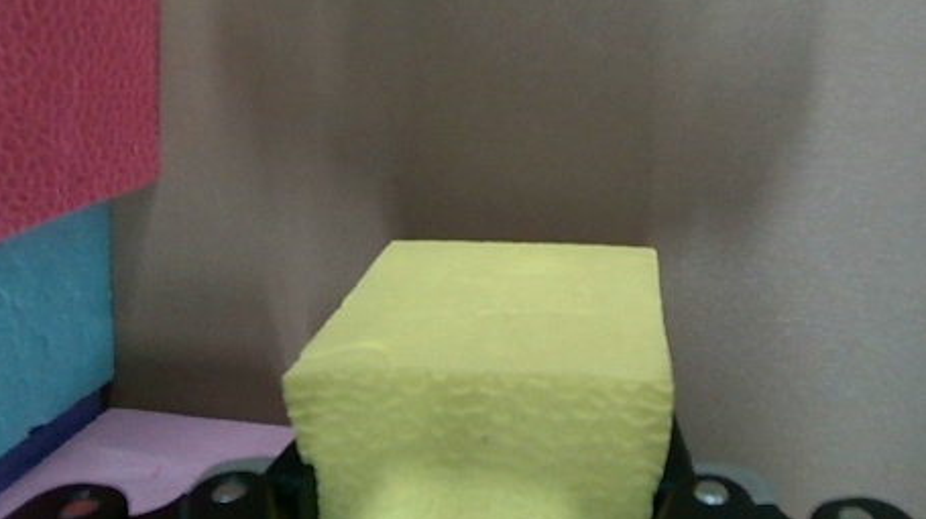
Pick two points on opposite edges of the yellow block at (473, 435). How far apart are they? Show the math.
Actual size ≈ 5.7 cm
Edge pixels: (298, 435), (668, 435)
Apparent size = 668 − 298 = 370 px
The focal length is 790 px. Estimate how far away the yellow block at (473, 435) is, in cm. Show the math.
Depth = focal length × actual size / apparent size = 790 × 5.7 / 370 = 12.2 cm
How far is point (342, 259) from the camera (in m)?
0.21
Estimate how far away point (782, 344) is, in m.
0.20
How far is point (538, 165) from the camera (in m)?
0.20
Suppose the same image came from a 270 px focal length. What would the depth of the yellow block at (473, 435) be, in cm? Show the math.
Depth = focal length × actual size / apparent size = 270 × 5.7 / 370 = 4.2 cm
